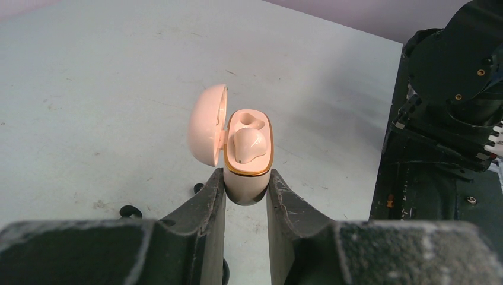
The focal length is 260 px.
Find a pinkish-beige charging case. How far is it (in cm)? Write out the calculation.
Position in the image: (245, 141)
Edge pixels: (198, 98), (268, 181)
Apparent size = √((268 - 198)² + (181 - 98)²) = 109 px
Physical size ≈ 4.8 cm
Distance from the camera = focal length × physical size / apparent size = 260 × 4.8 / 109 = 11.4 cm
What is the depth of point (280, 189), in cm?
11.1
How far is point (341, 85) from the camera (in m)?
0.450
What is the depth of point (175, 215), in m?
0.083
